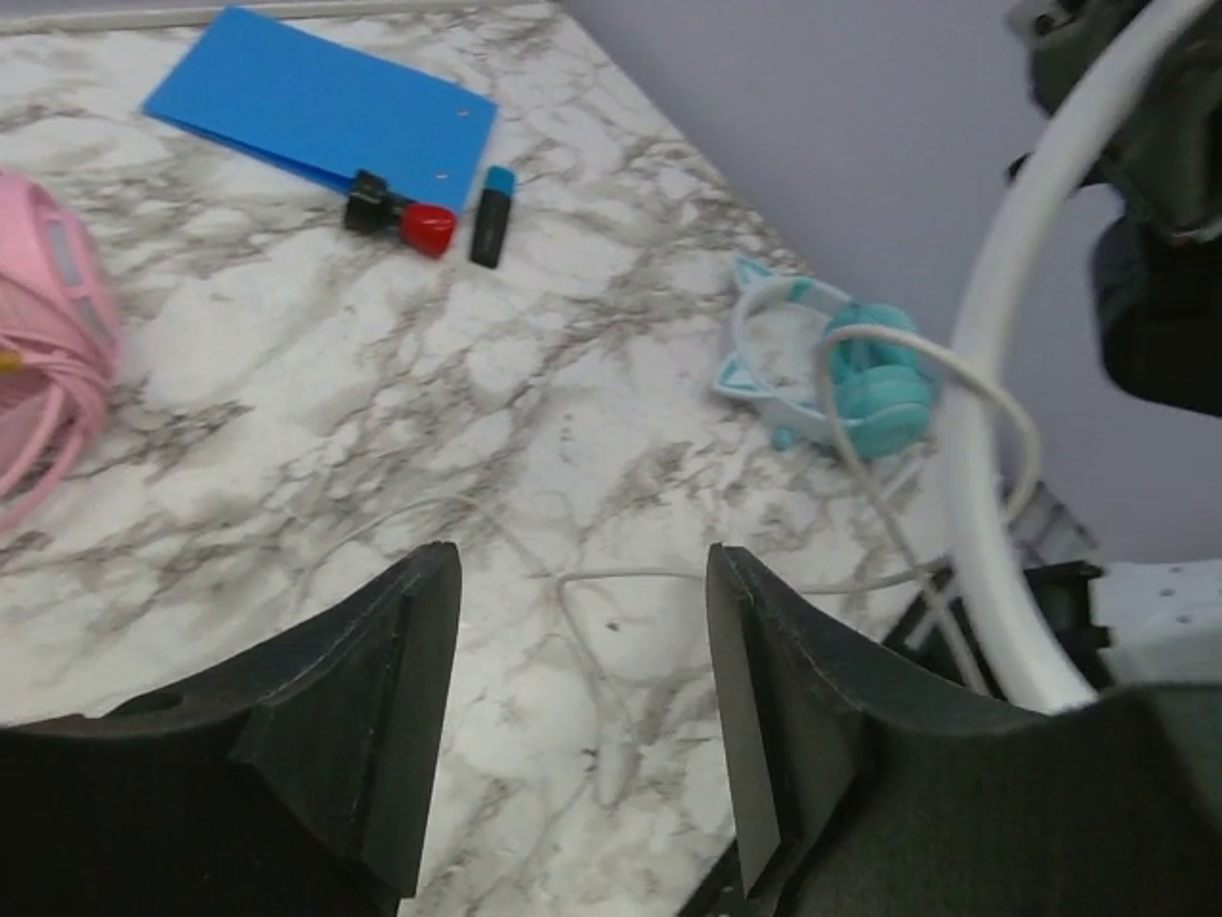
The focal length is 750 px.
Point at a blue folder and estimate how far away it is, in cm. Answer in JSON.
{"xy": [325, 109], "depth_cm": 57.8}
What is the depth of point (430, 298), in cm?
54.5
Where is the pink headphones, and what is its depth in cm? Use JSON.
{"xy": [58, 306], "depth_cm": 33.9}
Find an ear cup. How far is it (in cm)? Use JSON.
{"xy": [884, 402], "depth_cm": 60.3}
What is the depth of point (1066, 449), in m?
0.71
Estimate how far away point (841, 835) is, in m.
0.06
